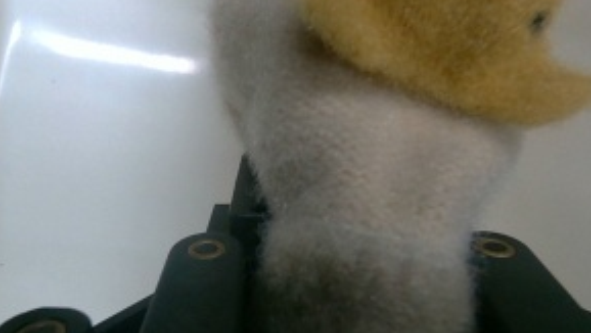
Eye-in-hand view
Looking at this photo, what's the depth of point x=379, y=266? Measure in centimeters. 6.0cm.
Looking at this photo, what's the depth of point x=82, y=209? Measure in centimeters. 15.6cm.
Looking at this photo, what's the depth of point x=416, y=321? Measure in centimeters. 5.9cm.
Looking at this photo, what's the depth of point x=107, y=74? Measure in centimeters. 16.5cm.
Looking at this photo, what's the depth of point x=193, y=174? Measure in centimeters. 16.8cm.
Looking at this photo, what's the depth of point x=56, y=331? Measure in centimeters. 5.9cm.
